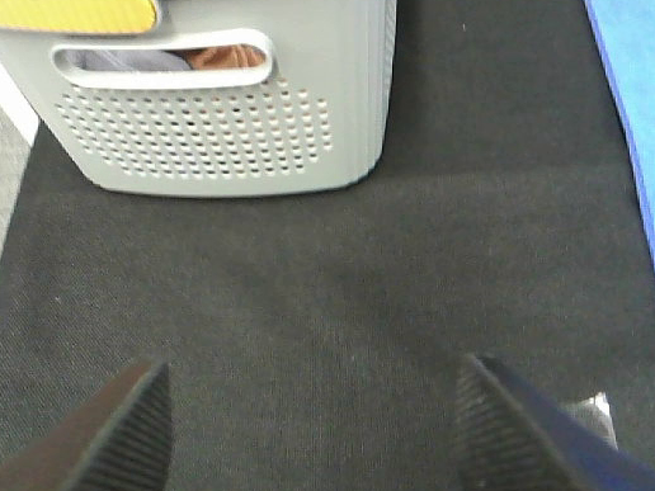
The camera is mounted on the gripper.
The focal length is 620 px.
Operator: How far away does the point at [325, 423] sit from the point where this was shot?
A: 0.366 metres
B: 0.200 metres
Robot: A
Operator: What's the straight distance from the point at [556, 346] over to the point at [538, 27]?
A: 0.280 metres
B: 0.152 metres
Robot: A
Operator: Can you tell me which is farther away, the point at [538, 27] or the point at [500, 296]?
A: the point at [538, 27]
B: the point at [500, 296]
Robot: A
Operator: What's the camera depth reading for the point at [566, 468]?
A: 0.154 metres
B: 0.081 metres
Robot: B
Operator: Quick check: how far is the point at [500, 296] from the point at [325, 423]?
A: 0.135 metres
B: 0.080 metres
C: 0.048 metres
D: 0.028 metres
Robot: A
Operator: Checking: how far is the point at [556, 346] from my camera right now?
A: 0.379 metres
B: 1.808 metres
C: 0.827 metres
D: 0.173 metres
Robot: A
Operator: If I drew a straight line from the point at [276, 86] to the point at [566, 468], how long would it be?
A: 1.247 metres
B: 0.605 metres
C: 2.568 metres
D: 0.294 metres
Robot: D
